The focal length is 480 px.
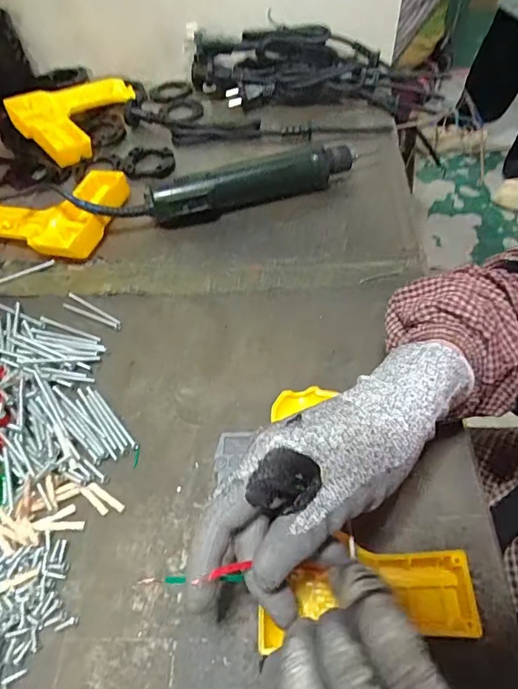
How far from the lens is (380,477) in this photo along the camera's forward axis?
9.17 inches

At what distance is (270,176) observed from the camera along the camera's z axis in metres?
0.485

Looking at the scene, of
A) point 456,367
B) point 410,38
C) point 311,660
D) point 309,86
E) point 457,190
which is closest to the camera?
point 311,660

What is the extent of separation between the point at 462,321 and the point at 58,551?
11.61 inches

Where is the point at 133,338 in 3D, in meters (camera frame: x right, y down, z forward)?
(-0.108, -0.005, 0.407)

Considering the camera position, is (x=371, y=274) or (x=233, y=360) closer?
(x=233, y=360)

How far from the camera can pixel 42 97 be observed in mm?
588

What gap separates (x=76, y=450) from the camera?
34.5 cm

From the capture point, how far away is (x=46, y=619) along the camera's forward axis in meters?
0.288

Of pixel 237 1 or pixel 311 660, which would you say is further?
pixel 237 1

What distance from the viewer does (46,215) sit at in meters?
0.484

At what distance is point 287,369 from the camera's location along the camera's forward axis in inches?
15.10

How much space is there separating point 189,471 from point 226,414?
0.166 ft

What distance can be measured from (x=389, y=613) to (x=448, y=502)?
0.140 meters

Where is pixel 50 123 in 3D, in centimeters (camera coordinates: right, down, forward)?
(-25.6, -27.1, 58.2)

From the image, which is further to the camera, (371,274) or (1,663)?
(371,274)

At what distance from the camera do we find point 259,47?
23.23 inches

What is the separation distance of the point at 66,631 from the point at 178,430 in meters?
0.140

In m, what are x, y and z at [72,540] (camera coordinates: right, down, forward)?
(-0.124, 0.130, 0.315)

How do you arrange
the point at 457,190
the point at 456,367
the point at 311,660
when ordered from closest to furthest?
the point at 311,660 → the point at 456,367 → the point at 457,190

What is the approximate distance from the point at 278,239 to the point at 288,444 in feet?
0.927

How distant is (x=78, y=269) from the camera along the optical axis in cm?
46.0

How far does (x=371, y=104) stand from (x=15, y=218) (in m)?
0.437
